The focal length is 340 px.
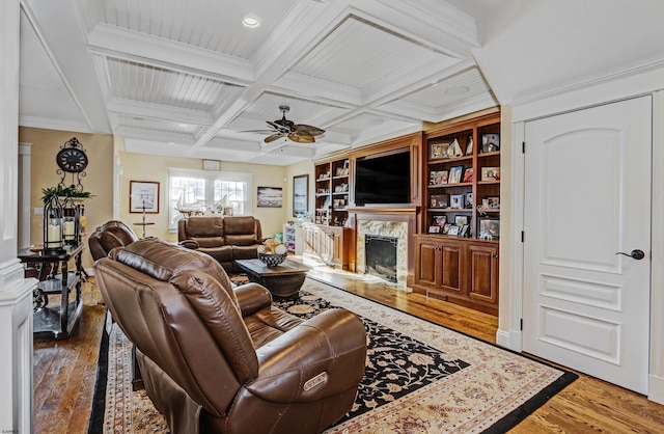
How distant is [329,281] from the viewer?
5.52m

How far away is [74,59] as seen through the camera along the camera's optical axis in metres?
2.97

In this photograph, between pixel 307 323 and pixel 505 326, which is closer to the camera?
pixel 307 323

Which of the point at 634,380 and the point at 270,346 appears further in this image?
the point at 634,380

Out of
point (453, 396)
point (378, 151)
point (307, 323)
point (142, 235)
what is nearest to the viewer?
point (307, 323)

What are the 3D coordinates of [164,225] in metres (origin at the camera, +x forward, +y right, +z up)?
(8.14, -4.05, -0.21)

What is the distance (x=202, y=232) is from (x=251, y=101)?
10.8 ft

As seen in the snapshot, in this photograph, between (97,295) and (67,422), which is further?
(97,295)

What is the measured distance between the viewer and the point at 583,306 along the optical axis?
2531 millimetres

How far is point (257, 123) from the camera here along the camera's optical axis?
5594 mm

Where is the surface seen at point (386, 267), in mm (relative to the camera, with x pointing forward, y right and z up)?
(5719, 925, -854)

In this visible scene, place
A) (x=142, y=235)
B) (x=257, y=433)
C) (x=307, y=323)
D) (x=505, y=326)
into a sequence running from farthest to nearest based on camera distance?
(x=142, y=235) > (x=505, y=326) > (x=307, y=323) > (x=257, y=433)

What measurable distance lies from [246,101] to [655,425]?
4327 millimetres

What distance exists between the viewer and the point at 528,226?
288cm

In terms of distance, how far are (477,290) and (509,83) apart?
2378 mm

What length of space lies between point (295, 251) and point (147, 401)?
6.63m

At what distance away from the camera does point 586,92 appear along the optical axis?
2502mm

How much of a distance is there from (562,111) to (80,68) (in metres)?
4.22

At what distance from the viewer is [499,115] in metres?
4.09

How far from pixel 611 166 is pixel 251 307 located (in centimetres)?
277

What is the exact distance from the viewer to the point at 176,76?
12.5ft

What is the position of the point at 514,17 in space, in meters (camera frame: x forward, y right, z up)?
(2.44, 1.32, 1.45)

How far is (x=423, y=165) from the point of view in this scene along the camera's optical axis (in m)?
5.11
